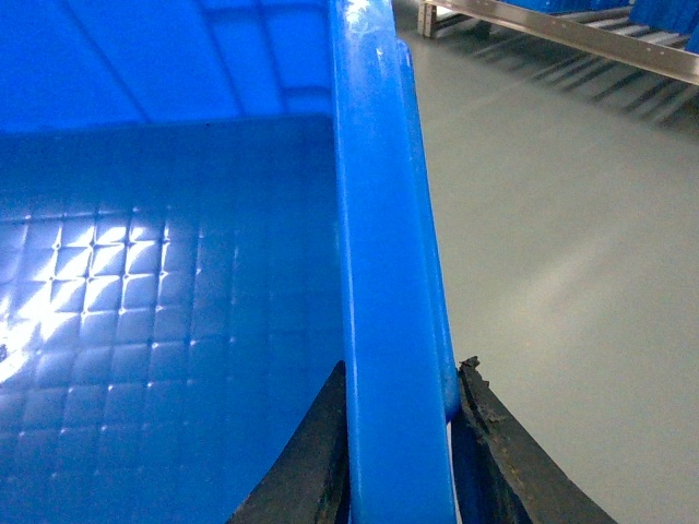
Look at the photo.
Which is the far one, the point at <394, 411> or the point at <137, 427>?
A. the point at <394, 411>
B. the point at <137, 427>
B.

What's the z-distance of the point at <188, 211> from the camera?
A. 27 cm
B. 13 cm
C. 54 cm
A.

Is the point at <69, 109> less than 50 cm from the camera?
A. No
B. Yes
B.

